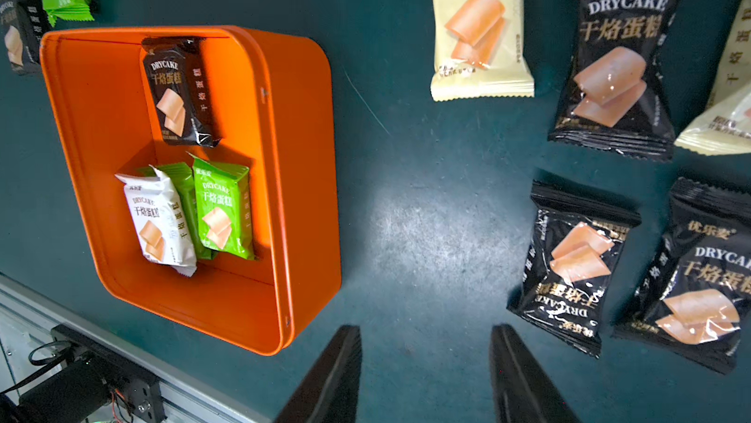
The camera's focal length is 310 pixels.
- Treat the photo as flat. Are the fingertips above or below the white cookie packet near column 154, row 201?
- Below.
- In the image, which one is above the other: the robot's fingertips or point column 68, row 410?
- The robot's fingertips.
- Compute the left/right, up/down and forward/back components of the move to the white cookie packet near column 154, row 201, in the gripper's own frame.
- 205 mm to the left, then 40 mm down, then 142 mm forward.
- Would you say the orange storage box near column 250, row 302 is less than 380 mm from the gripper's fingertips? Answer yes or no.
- Yes.
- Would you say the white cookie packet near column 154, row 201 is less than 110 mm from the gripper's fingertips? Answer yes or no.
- No.
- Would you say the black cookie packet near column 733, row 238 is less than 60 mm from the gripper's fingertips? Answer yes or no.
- No.
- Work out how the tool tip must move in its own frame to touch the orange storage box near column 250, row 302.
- 135 mm to the left, then 111 mm down, then 116 mm forward.
